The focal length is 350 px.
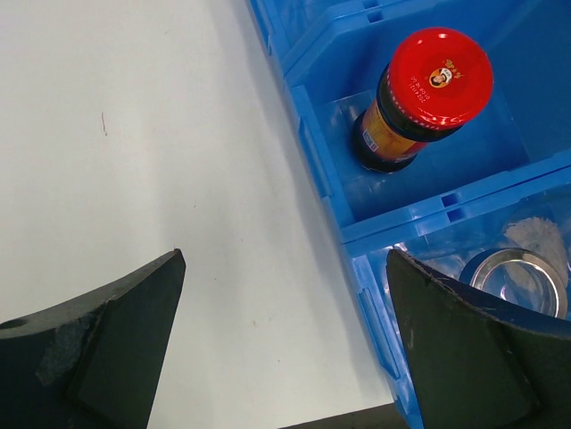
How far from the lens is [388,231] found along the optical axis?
0.806ft

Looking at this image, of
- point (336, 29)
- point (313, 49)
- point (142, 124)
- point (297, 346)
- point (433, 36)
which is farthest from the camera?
point (142, 124)

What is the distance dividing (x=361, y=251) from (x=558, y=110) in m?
0.22

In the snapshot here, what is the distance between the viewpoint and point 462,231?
0.34 m

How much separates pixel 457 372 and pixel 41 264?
0.36 meters

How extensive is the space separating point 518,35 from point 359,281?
0.894 feet

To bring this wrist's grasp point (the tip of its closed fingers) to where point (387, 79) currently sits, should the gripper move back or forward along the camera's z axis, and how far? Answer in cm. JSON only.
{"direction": "forward", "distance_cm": 7.5}

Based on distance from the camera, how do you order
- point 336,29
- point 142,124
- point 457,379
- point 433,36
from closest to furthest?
1. point 457,379
2. point 433,36
3. point 336,29
4. point 142,124

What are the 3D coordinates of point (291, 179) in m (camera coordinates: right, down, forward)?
(0.003, -0.038, 0.345)

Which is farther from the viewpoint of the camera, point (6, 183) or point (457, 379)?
point (6, 183)

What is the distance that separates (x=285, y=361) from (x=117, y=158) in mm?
252

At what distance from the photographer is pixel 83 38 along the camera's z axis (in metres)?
0.35

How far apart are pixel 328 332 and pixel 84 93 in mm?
337

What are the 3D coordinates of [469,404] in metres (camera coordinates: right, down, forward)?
(0.040, 0.041, 0.076)

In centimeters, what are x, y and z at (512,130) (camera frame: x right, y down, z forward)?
(23.3, -9.1, 35.9)

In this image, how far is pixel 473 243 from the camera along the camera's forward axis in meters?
0.34

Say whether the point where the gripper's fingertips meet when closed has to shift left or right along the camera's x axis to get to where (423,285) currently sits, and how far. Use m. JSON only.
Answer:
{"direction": "right", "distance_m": 0.041}

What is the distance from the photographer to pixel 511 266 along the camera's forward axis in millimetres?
239

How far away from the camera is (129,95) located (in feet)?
1.14

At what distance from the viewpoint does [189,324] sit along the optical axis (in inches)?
12.62

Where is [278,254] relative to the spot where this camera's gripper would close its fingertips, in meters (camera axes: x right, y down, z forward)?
(-0.007, 0.018, 0.185)

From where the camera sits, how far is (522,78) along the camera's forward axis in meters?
0.33

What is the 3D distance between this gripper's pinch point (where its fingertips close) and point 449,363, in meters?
0.08

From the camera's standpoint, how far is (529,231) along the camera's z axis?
338mm

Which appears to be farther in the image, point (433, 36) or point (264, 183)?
point (264, 183)

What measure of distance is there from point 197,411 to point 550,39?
447mm

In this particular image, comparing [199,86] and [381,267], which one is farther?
[199,86]
